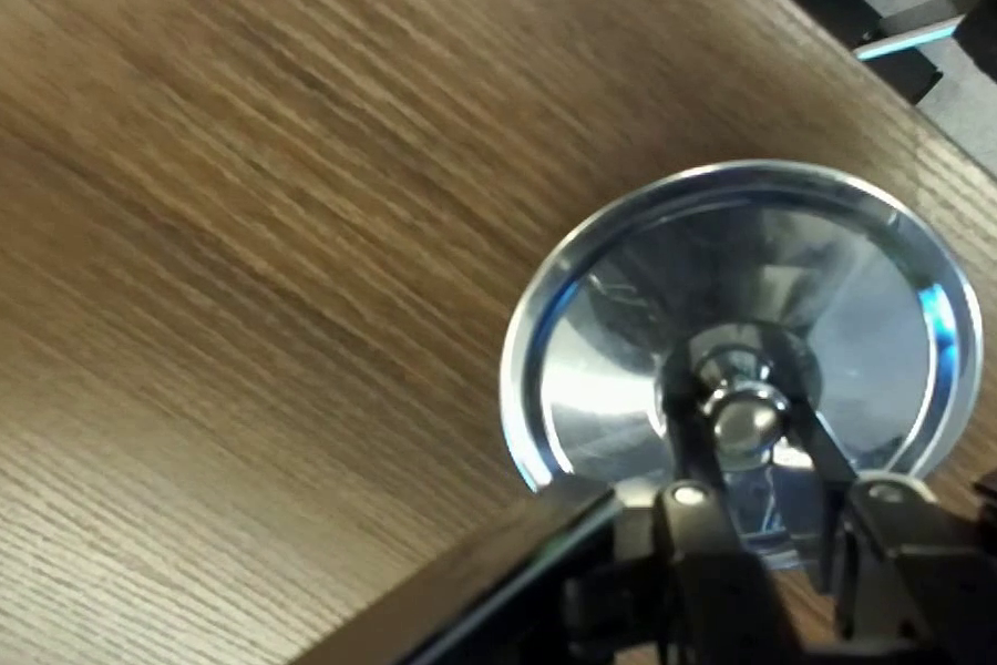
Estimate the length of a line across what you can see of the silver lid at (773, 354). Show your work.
True size ≈ 9.6 cm
Edge pixels: (531, 284), (970, 411)
Size in the image = √((970 - 531)² + (411 - 284)²) = 457 px
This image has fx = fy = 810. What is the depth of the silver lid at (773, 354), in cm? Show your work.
Depth = focal length × true size / size in the image = 810 × 9.6 / 457 = 17.0 cm
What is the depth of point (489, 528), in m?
0.118
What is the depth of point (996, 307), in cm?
17.4
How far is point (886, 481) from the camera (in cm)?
13.3
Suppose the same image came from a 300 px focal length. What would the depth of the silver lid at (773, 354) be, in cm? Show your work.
Depth = focal length × true size / size in the image = 300 × 9.6 / 457 = 6.3 cm
